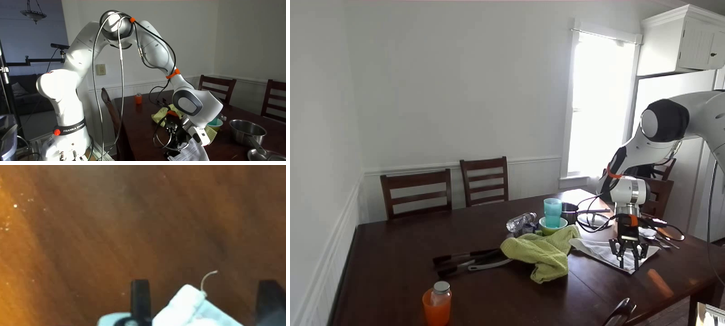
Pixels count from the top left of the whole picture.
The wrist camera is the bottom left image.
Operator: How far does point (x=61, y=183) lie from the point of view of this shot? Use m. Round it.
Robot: 0.20 m
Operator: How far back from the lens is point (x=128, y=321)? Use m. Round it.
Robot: 0.13 m
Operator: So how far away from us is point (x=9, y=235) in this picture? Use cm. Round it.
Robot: 19 cm
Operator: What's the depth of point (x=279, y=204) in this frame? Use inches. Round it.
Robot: 8 in
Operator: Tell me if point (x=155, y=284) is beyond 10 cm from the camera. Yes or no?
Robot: Yes
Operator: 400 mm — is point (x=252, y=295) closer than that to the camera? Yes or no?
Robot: Yes
